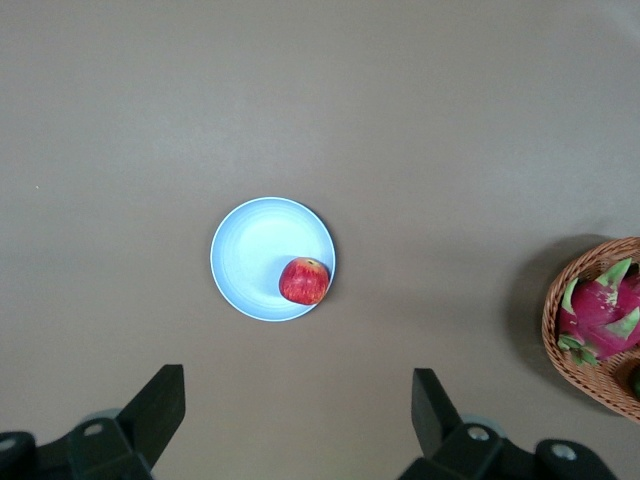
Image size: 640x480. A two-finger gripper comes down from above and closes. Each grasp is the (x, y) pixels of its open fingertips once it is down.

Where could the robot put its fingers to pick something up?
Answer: [[278, 267], [331, 292]]

